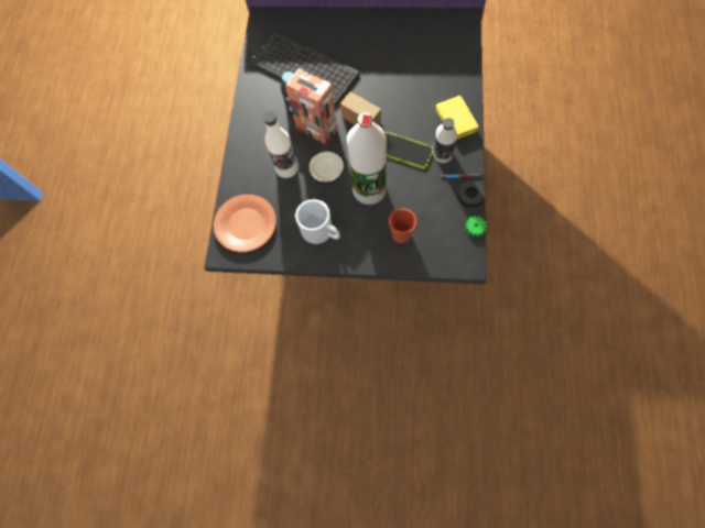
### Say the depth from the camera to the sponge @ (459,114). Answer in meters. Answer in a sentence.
The z-distance from the camera to the sponge @ (459,114) is 1.45 m.

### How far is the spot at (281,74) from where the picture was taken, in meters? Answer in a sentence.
Looking through the camera, the spot at (281,74) is about 1.55 m away.

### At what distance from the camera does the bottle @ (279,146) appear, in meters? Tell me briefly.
Measured from the camera, the bottle @ (279,146) is 1.31 m away.

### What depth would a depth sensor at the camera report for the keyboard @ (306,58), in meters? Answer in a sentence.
The image puts the keyboard @ (306,58) at a depth of 1.57 m.

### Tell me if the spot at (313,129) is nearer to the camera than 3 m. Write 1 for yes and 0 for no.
1

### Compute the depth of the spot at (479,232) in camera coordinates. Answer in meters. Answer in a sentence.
In this image, the depth of the spot at (479,232) is roughly 1.34 m.

